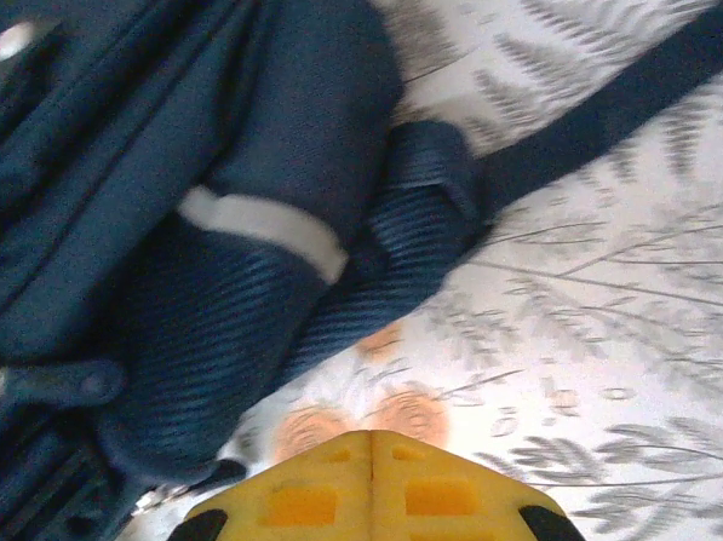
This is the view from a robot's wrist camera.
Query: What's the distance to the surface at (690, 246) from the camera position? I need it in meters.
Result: 0.159
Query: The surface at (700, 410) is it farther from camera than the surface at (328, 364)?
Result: No
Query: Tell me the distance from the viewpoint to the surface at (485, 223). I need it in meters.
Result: 0.178
